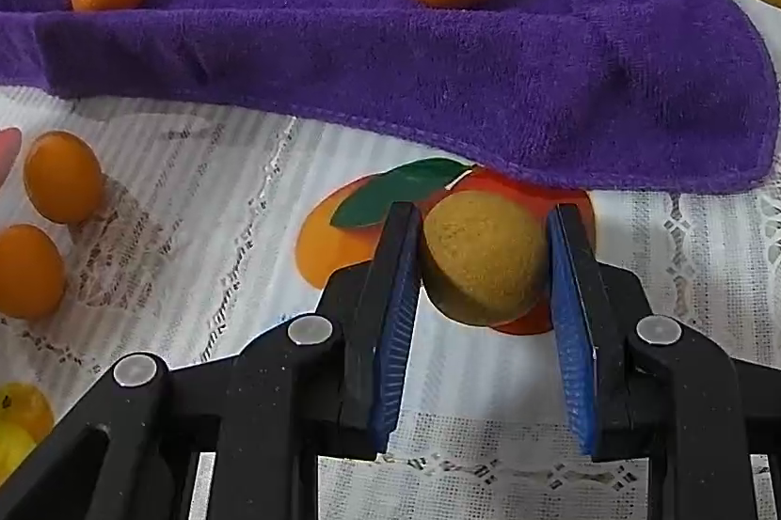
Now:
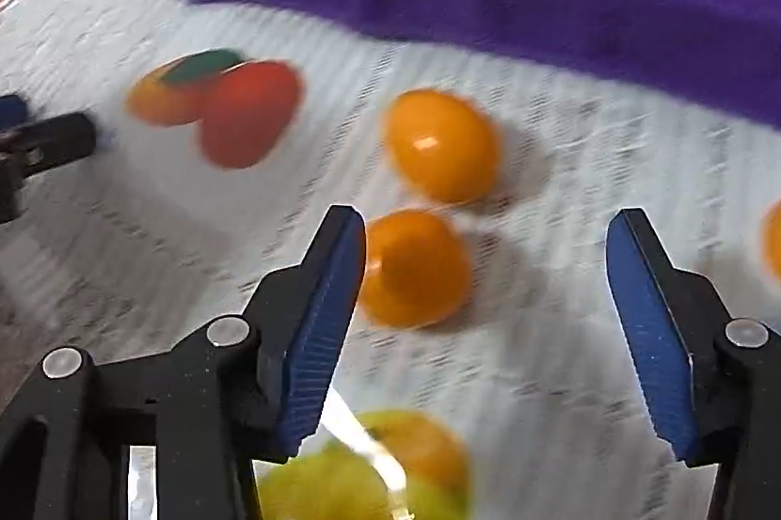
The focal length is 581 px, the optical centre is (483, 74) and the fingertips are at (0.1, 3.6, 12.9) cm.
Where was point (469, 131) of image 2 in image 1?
[73, 161]
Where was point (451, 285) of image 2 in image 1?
[36, 281]
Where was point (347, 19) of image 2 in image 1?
[47, 86]
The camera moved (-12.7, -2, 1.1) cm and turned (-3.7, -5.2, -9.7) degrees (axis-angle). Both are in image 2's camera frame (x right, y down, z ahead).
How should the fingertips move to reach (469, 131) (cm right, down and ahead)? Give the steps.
Same point in image 1: (73, 161)
Lens distortion: too large to triangulate
Depth by eye ≈ 16.1 cm
Right of the camera = (x − centre x) × depth ÷ focal length = (469 − 483) × 16.1 ÷ 581 = -0.4 cm
Down from the camera = (y − centre y) × depth ÷ focal length = (131 − 74) × 16.1 ÷ 581 = 1.6 cm
Offset = (right, down, depth) − fingertips = (-0.4, 1.6, 16.1) − (0.1, 3.6, 12.9) = (-0.5, -2.0, 3.2) cm
Would the fingertips close on that exact spot? no
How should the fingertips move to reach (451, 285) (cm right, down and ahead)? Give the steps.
Same point in image 1: (36, 281)
Lens distortion: too large to triangulate
Depth by eye ≈ 13.7 cm
Right of the camera ≈ -0.8 cm
Down from the camera ≈ 5.2 cm
Offset = (right, down, depth) − fingertips = (-0.8, 5.2, 13.7) − (0.1, 3.6, 12.9) = (-0.9, 1.6, 0.8) cm
Would the fingertips close on that exact spot? maybe
